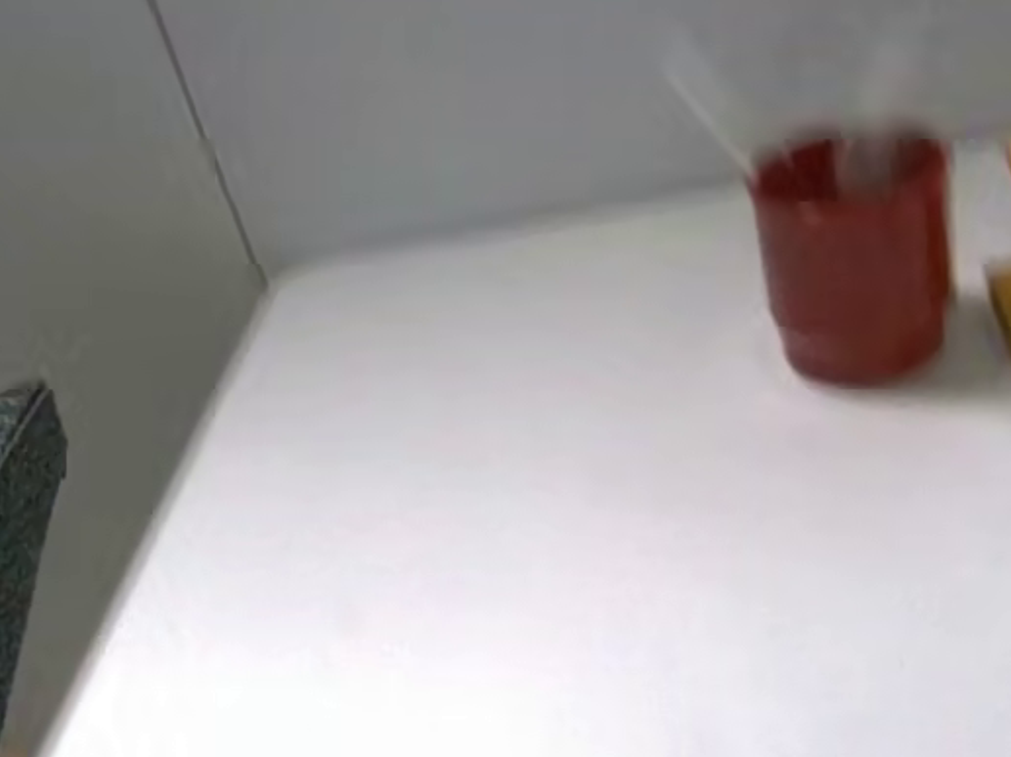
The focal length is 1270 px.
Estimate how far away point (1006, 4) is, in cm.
64.4
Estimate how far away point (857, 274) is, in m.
0.505
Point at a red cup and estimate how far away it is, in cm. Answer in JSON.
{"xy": [851, 239], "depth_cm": 49.4}
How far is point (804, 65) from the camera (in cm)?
68.1
